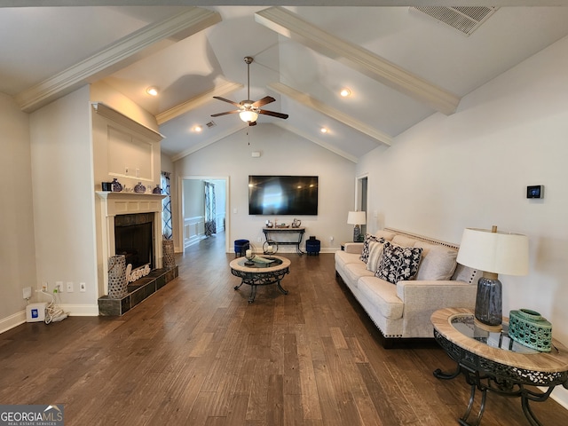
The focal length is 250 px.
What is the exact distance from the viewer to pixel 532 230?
190 cm

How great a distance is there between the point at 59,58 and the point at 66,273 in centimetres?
244

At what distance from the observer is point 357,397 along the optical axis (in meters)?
1.80

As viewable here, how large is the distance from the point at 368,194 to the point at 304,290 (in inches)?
120

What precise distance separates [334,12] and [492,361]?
299cm

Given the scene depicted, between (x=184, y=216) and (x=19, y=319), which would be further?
(x=184, y=216)

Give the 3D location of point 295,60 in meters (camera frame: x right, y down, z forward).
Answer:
(0.17, -2.14, 3.47)

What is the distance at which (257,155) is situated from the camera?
6648 millimetres

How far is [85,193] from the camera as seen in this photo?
9.78ft

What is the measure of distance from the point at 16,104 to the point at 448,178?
5034mm

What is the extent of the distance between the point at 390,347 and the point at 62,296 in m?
3.85

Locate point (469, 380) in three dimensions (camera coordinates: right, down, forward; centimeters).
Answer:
(124, 113, 166)

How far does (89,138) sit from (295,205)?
15.3 ft

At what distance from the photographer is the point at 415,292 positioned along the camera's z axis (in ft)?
7.62

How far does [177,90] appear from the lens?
398 cm

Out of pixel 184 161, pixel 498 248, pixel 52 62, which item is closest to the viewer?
pixel 498 248

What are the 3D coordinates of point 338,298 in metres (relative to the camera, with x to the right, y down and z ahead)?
(0.80, 1.26, 3.63)

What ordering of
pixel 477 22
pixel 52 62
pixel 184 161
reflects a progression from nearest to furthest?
pixel 477 22, pixel 52 62, pixel 184 161

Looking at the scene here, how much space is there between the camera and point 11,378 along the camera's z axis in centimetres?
195

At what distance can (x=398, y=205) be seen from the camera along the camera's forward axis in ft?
14.1

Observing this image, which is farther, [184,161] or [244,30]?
[184,161]

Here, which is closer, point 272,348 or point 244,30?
point 272,348

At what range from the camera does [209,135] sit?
6.27 metres
